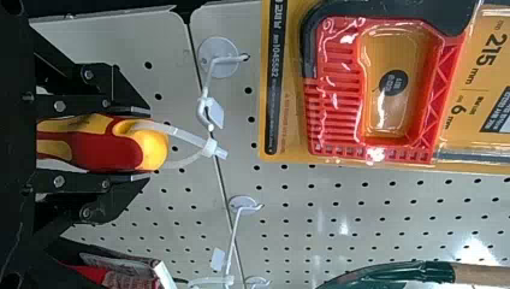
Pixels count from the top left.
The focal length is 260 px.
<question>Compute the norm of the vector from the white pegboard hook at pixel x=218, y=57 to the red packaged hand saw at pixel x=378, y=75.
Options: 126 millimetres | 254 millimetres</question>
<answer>126 millimetres</answer>
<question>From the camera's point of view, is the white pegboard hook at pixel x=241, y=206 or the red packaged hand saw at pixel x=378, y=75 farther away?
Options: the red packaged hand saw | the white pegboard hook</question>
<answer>the white pegboard hook</answer>
